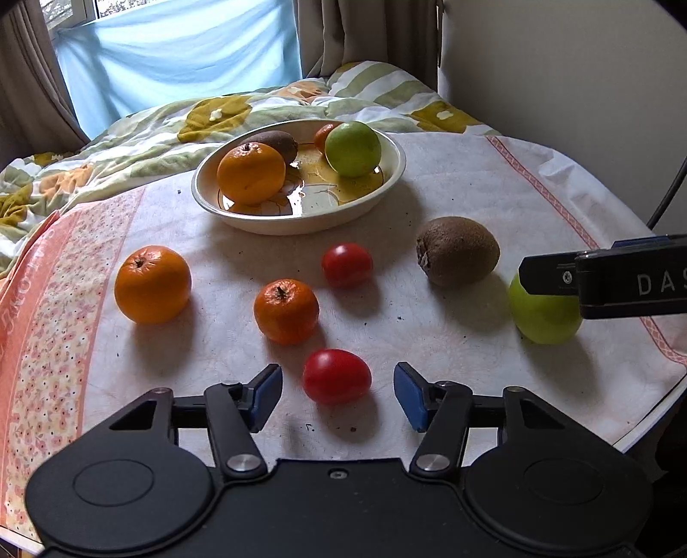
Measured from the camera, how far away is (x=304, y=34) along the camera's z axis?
95.3 centimetres

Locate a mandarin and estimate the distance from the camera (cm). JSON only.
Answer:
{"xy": [287, 311], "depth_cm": 17.6}

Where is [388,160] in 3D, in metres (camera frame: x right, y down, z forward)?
(0.048, -0.132, 0.286)

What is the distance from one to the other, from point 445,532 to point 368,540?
0.013 meters

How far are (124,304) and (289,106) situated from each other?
2.625 feet

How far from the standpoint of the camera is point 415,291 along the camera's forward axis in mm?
216

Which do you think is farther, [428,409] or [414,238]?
[414,238]

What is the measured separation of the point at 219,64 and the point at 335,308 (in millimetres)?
1504

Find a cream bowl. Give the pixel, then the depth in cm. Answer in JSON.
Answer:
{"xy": [399, 171], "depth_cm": 24.8}

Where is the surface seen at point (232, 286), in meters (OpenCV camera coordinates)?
(-0.077, -0.008, 0.224)

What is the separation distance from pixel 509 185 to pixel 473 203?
71 millimetres

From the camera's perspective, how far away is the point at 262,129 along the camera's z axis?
325 mm

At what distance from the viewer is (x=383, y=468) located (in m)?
0.061

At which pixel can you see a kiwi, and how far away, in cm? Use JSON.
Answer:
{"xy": [457, 251], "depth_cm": 18.8}

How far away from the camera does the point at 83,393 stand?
16.9cm

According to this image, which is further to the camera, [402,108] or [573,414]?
[402,108]

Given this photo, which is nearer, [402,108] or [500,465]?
[500,465]

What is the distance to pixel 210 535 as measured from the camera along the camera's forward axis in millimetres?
40

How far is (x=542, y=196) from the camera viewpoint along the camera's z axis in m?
0.289

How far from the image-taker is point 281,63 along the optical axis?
46.43 inches
